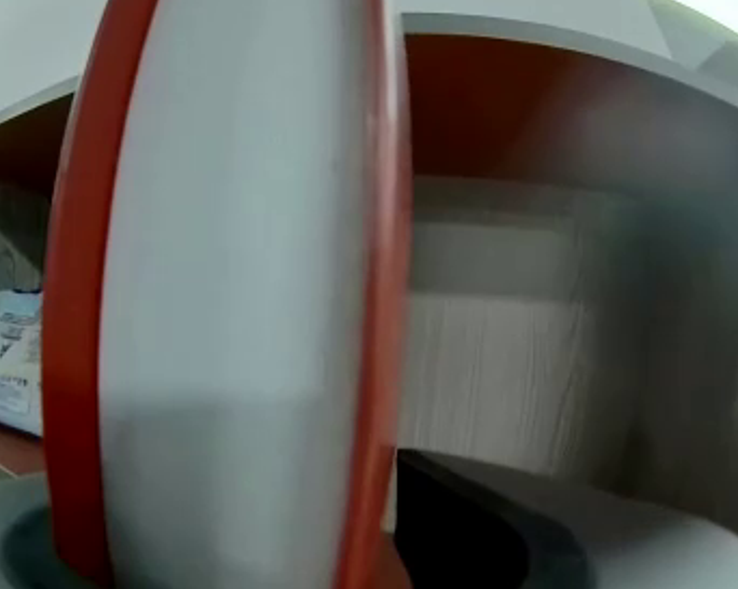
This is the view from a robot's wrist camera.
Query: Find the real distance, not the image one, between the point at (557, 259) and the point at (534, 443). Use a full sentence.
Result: The estimated distance from the point at (534, 443) to the point at (557, 259) is 0.131 m.
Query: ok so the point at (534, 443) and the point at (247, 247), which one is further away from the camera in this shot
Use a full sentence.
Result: Comparing the point at (247, 247) and the point at (534, 443), the more distant object is the point at (534, 443).
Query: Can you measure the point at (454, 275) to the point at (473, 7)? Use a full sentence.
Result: Measured in 3D, the distance from the point at (454, 275) to the point at (473, 7) is 0.241 m.
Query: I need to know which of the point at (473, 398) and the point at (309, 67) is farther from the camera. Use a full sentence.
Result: In this photo, of the point at (473, 398) and the point at (309, 67), the more distant one is the point at (473, 398).
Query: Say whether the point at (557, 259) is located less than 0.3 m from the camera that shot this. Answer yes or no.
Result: yes
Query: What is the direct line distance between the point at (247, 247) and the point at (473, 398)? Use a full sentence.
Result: Measured in 3D, the distance from the point at (247, 247) to the point at (473, 398) is 0.217 m.
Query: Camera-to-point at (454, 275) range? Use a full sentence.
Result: From the viewpoint of this photo, the point at (454, 275) is 0.229 m away.
